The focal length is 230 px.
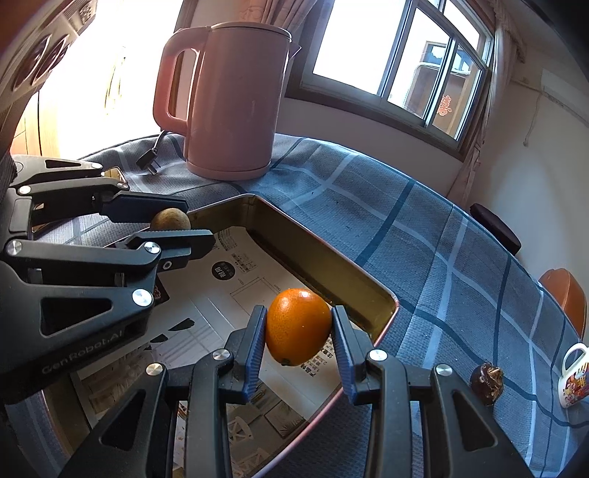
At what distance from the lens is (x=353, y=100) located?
3.260ft

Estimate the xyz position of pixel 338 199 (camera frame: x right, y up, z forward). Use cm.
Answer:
(5.7, 7.4, 29.8)

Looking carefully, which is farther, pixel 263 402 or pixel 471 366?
pixel 471 366

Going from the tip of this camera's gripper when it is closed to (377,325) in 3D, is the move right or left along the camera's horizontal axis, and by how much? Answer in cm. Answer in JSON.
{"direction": "right", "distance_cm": 5.4}

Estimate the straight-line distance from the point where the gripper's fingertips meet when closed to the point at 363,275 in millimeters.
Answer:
49

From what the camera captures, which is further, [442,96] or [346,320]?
[442,96]

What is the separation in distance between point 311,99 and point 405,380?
3.799 feet

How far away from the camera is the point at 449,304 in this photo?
0.198m

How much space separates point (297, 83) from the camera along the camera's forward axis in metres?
0.829

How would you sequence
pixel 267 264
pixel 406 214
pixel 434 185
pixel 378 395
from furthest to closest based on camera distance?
pixel 434 185 → pixel 406 214 → pixel 267 264 → pixel 378 395

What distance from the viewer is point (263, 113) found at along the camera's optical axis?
260 millimetres

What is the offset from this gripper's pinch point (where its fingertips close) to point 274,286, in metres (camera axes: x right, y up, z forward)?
(-0.018, 0.010, 0.047)

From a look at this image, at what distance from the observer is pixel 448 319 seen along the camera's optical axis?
183 mm

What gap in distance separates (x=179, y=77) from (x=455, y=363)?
3.742ft

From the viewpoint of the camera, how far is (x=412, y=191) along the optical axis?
0.300 m

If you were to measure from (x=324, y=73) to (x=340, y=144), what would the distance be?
1.386 ft

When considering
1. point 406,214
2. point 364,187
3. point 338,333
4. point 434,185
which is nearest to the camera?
point 338,333

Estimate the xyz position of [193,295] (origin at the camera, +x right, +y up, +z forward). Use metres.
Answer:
(-0.075, -0.030, 0.150)

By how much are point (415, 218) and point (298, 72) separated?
0.944m

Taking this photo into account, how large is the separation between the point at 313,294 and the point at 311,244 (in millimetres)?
59

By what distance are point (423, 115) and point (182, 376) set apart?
1.913 m

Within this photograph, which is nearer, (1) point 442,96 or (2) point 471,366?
(2) point 471,366

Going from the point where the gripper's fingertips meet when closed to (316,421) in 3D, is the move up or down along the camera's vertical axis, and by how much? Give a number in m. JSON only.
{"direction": "down", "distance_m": 0.030}

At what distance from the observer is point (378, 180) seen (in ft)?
1.024

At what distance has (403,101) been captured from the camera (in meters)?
1.160

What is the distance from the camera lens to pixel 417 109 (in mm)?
1237

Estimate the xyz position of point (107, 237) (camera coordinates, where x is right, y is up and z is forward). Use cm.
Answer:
(-17.9, 1.5, 15.7)
